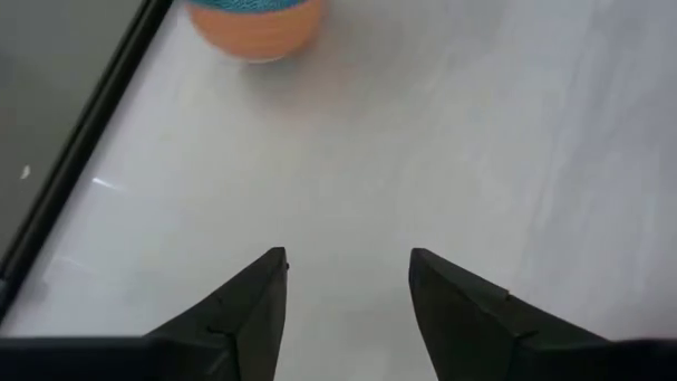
From the tips of the fingers, how far forward along the approach axis is the salmon-orange bowl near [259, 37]?
1. 20.6 cm
2. 6.8 cm
3. 11.8 cm
-> 1. 20.6 cm
How much should the claw move across and up or down to aim at the salmon-orange bowl?
1. 6.0 cm right, 8.1 cm down
2. 6.0 cm left, 8.1 cm down
3. 6.0 cm right, 8.1 cm up
4. 6.0 cm left, 8.1 cm up
-> 4. 6.0 cm left, 8.1 cm up
